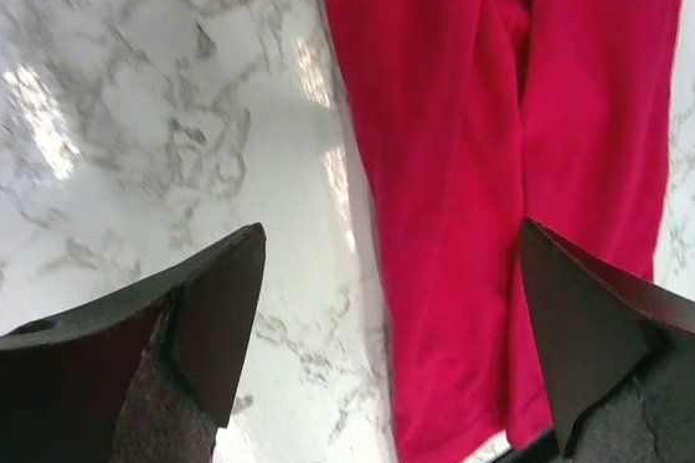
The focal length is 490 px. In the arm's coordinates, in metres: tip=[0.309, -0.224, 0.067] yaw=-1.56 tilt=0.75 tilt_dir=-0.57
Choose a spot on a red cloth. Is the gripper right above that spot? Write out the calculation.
Red cloth: at (503, 4)
Spot straight below the gripper: (328, 186)
Gap right in the picture: about 0.071 m
Gap up in the picture: about 0.070 m
Picture right, in the arm's axes = (cos(yaw), sin(yaw)) = (cos(-1.56), sin(-1.56)) = (0.011, -1.000)
Picture up, in the arm's axes = (-sin(yaw), cos(yaw)) = (1.000, 0.011)
Move = gap right * picture right + gap up * picture up = 0.071 * (0.011, -1.000) + 0.070 * (1.000, 0.011) = (0.071, -0.070) m
Target = tip + move = (0.309, -0.224) + (0.071, -0.070) = (0.380, -0.294) m
Distance to move = sqrt(0.071^2 + (-0.070)^2) = 0.100 m
Lined up (within 0.02 m)? 0.100 >= 0.02, so no
